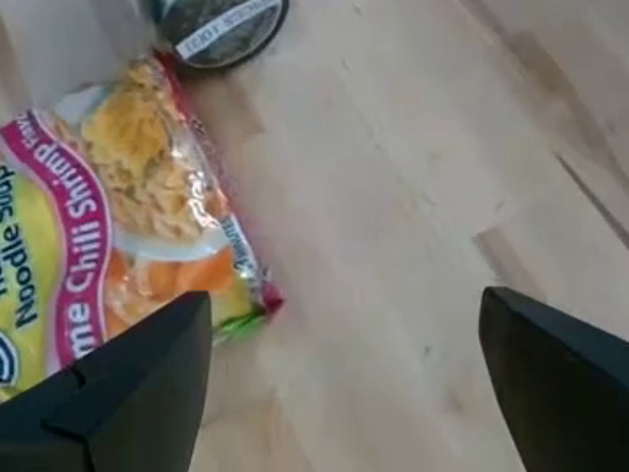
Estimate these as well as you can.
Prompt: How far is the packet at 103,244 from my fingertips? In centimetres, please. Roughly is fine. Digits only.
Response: 11

